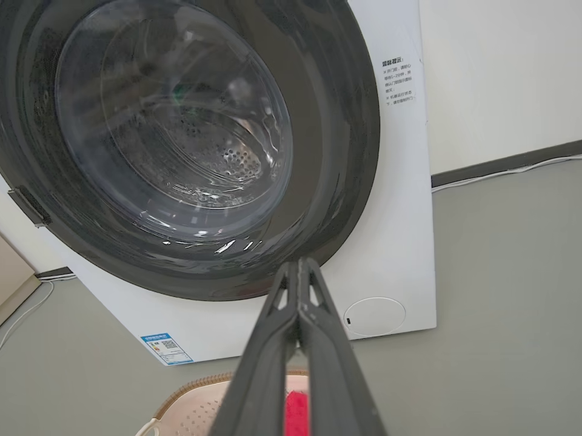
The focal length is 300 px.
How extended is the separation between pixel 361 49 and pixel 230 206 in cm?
26.0

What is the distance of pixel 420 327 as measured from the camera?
0.558 meters

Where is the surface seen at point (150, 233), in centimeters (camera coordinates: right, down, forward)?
(-21.1, 2.3, 44.9)

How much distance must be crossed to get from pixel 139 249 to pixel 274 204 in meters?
0.230

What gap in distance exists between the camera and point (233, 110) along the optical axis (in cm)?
37.4

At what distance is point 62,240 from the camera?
442mm

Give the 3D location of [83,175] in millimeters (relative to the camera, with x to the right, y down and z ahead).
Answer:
(-295, -60, 418)

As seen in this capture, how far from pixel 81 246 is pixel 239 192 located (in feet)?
0.847

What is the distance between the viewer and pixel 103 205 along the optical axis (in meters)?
0.435

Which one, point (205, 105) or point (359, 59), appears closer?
point (359, 59)

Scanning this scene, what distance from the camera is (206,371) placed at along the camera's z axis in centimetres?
63.1

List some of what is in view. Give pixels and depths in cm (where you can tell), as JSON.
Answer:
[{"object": "printed notice", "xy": [398, 82]}, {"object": "basket", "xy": [191, 393], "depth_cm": 48.1}]

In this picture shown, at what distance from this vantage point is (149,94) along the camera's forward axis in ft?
1.232

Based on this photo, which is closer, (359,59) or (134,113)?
(359,59)

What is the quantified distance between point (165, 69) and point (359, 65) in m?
0.230

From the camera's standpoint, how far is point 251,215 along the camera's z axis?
414 millimetres

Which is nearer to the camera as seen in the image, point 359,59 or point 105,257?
point 359,59

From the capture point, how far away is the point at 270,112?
13.49 inches
